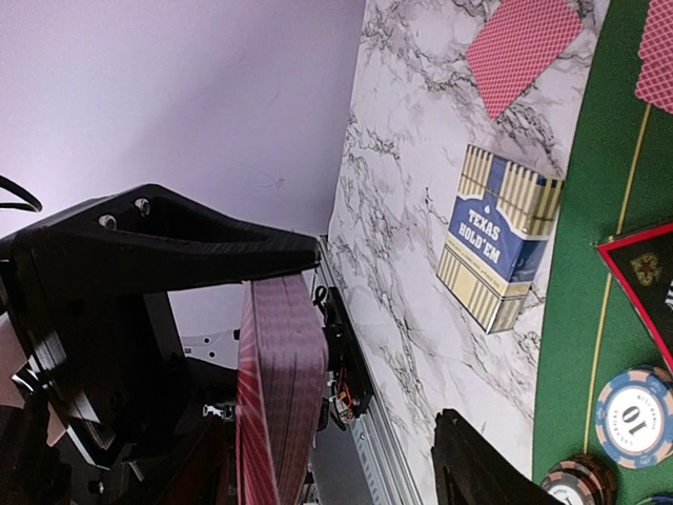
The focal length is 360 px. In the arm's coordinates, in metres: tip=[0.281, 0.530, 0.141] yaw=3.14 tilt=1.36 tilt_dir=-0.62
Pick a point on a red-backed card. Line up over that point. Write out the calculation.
Red-backed card: pixel (527, 32)
Going straight down, the gripper lands at: (332, 433)
Offset right in the image ~ -0.008 m (measured parallel to the ground, though from here the point appears right of the landing spot)
Offset up in the image ~ 0.182 m
Image right, in the arm's axes = (cos(yaw), sin(yaw)) = (cos(3.14), sin(3.14)) = (-1.000, 0.002)
Image up, in the arm's axes = (-sin(yaw), cos(yaw)) = (-0.002, -1.000)
Move = offset right * image right + offset up * image up = -0.008 * (-1.000, 0.002) + 0.182 * (-0.002, -1.000) = (0.008, -0.182) m
Target = tip + move = (0.281, 0.530) + (0.008, -0.182) = (0.289, 0.348) m
Distance to move = sqrt(0.008**2 + (-0.182)**2) = 0.182 m
Lined up to begin with (within 0.02 m)? 0.182 >= 0.02, so no
